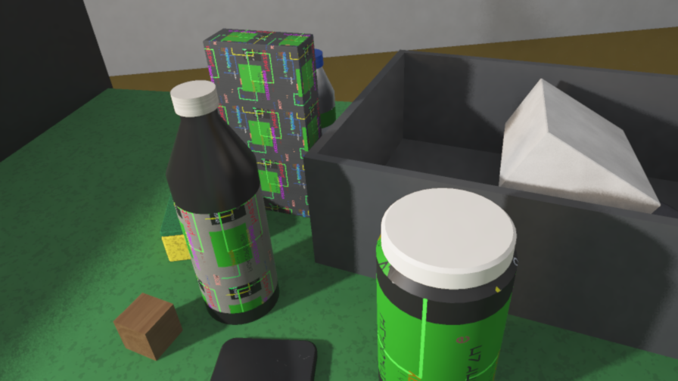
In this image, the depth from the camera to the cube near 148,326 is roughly 391 millimetres.
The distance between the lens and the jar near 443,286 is 264 millimetres.
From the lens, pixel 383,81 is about 545 millimetres away.
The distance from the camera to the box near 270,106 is 476 millimetres.
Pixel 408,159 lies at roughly 623 millimetres from the camera.
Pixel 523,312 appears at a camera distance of 414 millimetres.
